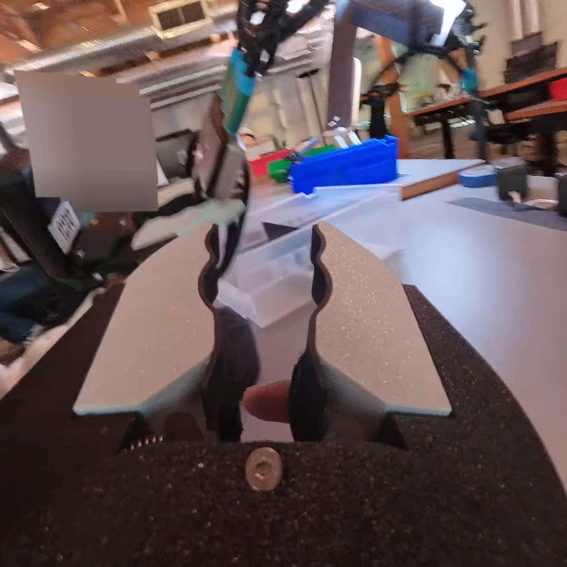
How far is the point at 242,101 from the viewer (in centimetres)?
17.4

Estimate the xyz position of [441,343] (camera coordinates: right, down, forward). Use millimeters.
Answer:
(37, 13, 80)

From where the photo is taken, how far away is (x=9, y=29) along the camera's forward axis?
346.1 cm

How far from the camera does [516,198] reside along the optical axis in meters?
0.55

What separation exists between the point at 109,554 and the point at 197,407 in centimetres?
3.3

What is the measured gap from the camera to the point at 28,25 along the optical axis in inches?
147.05

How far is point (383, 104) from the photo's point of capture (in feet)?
11.62

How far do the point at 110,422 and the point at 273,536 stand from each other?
0.114 feet

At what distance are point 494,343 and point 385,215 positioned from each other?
23.9 centimetres

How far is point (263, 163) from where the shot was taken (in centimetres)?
196.1

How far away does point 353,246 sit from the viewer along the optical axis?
0.11 metres

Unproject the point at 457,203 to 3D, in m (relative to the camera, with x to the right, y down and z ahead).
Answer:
(0.343, -0.163, 0.640)

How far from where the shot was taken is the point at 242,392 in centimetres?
31.2

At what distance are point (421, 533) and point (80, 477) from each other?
0.163 feet

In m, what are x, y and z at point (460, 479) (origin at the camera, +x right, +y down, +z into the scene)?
(0.029, 0.031, 0.058)

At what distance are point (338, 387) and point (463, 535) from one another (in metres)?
0.03

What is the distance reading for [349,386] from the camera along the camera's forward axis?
0.07m

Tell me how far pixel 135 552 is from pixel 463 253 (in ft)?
1.61
